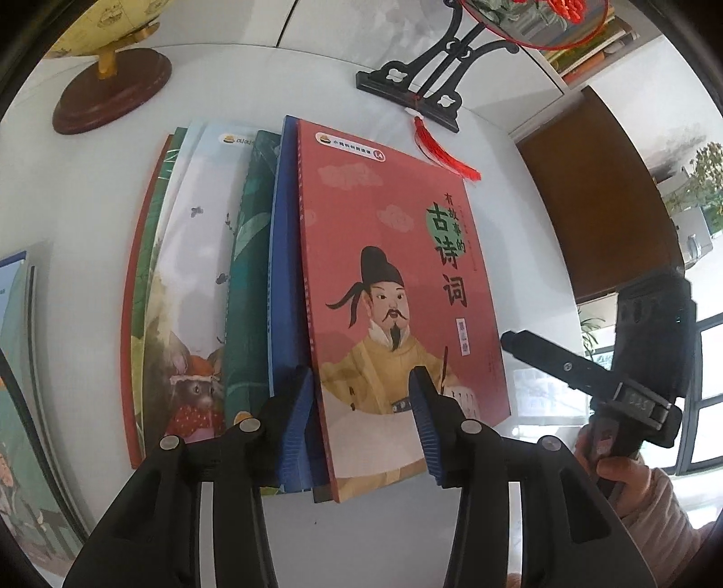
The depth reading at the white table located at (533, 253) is 336 mm.
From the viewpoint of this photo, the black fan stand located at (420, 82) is 270 mm away.
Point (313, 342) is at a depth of 125 mm.
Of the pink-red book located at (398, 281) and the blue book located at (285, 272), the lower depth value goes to the blue book.
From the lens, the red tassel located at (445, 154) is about 284 mm away.
